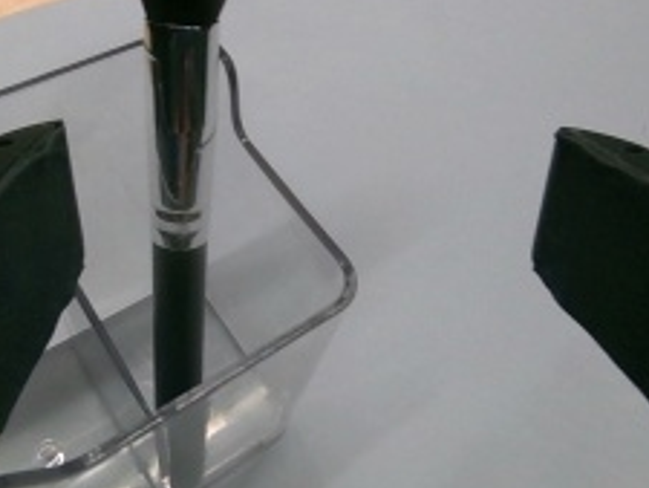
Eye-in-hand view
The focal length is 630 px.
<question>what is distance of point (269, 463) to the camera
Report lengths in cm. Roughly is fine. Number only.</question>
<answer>18</answer>
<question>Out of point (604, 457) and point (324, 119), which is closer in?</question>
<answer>point (604, 457)</answer>
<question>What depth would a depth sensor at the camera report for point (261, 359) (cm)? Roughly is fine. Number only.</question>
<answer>10</answer>
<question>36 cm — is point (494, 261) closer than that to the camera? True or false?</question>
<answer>True.</answer>
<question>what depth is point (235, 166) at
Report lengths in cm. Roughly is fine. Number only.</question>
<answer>13</answer>
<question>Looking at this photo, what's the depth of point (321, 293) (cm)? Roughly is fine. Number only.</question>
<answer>12</answer>
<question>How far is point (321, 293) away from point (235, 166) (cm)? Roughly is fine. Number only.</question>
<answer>3</answer>
